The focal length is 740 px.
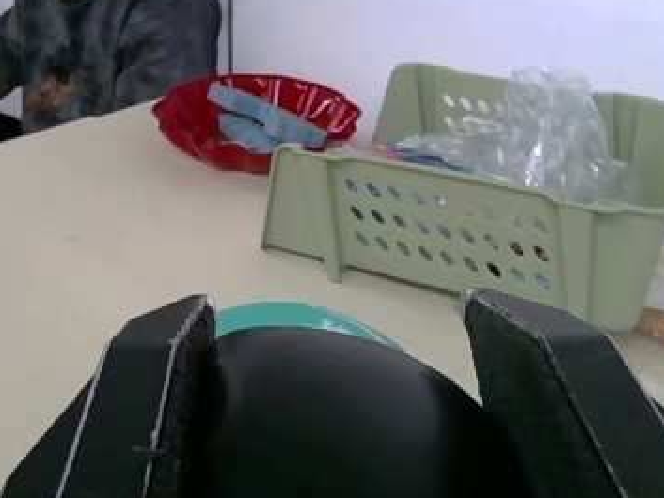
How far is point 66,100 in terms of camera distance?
1.23m

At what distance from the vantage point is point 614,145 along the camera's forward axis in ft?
2.28

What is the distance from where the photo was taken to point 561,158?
1.864 feet

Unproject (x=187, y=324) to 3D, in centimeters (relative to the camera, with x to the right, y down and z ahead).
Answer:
(-1.6, 0.8, 8.1)

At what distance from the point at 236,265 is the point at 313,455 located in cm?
56.1

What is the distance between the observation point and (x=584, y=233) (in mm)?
513

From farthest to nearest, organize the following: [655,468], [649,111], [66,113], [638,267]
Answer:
[66,113] > [649,111] > [638,267] > [655,468]

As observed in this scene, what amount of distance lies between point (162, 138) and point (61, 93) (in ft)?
1.65

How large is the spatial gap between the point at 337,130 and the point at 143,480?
0.75 m

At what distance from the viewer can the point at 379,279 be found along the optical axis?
24.18 inches

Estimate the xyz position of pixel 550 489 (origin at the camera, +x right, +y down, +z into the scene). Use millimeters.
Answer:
(20, 23, 70)

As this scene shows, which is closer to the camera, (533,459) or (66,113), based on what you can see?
(533,459)

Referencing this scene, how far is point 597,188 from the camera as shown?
55.5 centimetres

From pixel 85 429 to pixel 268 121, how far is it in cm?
75.8

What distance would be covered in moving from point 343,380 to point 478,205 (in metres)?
0.48

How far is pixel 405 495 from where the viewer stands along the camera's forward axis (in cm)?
6.9

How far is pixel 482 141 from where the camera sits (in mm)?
676

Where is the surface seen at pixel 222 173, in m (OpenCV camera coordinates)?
(-0.117, -0.079, 0.778)

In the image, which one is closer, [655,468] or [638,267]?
[655,468]

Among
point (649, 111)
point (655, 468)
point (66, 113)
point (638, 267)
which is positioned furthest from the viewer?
point (66, 113)

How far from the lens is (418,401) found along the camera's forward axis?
0.08 metres

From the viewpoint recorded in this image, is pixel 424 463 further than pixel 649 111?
No

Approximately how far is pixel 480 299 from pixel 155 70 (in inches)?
42.28
